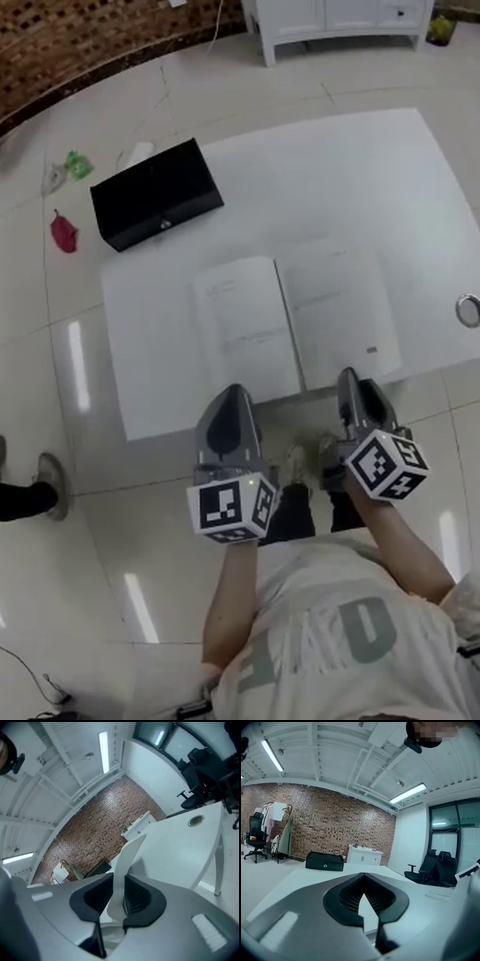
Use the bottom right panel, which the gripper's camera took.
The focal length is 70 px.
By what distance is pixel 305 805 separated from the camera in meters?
1.734

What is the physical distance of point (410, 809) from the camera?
2.243 metres

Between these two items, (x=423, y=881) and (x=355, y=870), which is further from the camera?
(x=423, y=881)

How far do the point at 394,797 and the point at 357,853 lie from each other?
199.9cm

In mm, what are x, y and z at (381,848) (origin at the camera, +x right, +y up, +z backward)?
(849, -292, -2734)

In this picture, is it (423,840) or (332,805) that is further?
(332,805)

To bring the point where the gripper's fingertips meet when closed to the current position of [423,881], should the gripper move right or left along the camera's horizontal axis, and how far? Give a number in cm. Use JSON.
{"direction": "right", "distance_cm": 127.0}

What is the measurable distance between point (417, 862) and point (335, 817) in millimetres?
2915

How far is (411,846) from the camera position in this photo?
2038 millimetres

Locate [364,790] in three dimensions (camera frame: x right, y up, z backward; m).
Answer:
(0.103, 1.646, -1.978)

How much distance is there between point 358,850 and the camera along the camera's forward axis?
1.898 metres

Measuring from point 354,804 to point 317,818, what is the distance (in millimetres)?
1320

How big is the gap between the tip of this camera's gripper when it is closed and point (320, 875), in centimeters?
35.0

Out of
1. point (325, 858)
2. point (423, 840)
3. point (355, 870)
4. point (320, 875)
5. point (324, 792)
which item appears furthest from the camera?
point (324, 792)

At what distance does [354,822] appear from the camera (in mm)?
2304

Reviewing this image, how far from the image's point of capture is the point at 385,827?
2736mm

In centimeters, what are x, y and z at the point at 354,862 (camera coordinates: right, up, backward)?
(-17.6, -58.9, -190.3)

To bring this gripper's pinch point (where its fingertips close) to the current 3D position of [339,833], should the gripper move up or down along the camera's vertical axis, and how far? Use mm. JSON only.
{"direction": "up", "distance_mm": 293}

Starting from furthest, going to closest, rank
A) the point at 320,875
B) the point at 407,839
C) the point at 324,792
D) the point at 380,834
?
the point at 380,834 → the point at 407,839 → the point at 324,792 → the point at 320,875

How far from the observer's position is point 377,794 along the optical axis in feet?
6.561

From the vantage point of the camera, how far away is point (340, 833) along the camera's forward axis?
7.167 feet

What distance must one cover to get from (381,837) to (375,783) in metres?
1.924

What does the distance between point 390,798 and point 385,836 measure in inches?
60.87

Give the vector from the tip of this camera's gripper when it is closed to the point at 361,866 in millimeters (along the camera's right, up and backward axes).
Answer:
(-6, -184, -541)

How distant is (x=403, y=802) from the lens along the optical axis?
7.839 ft

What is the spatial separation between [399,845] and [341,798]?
2737 mm

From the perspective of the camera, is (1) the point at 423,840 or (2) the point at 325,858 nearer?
(2) the point at 325,858
